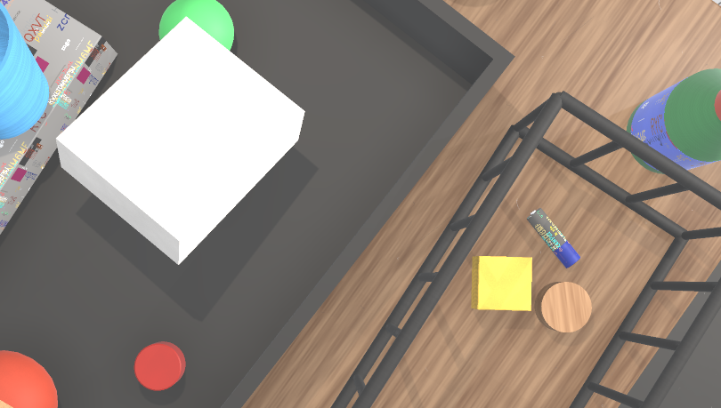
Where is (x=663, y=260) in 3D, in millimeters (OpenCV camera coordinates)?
(237, 45, 964)

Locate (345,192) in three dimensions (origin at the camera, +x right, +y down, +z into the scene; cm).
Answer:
(-1.2, -0.9, 96.6)

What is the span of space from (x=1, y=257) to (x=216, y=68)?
0.242 m

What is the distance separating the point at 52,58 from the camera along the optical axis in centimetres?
88.9

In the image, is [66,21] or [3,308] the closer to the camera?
[66,21]

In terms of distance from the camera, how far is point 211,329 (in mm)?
956

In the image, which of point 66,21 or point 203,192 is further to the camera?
point 66,21

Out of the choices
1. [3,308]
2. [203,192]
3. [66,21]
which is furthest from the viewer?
[3,308]

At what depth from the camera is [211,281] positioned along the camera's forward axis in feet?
3.143

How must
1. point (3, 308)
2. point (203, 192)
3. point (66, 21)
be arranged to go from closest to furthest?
point (203, 192), point (66, 21), point (3, 308)

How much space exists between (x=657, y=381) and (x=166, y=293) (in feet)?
1.249

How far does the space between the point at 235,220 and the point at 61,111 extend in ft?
0.511

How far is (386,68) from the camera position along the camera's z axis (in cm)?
97.3

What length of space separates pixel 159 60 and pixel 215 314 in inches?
8.37

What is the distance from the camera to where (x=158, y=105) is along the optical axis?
2.769 ft

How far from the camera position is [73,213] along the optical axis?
0.957 m

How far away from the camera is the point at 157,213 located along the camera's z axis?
32.06 inches

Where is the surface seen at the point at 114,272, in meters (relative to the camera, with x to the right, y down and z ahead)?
(-0.191, 0.053, 0.956)

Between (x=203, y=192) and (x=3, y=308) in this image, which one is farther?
(x=3, y=308)

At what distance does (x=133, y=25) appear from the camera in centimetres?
96.8

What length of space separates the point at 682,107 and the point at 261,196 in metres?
0.326

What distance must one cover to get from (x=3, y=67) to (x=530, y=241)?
0.422m

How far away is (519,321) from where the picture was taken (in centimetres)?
96.8
